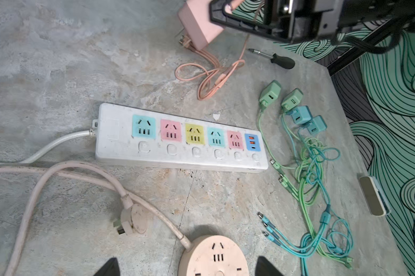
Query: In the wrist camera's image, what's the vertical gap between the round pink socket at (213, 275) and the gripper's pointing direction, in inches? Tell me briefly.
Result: 5.7 in down relative to the gripper axis.
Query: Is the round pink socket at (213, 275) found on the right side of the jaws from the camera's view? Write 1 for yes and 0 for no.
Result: 1
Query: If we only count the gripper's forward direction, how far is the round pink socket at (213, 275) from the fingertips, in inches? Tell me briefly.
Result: Something like 3.5 in.
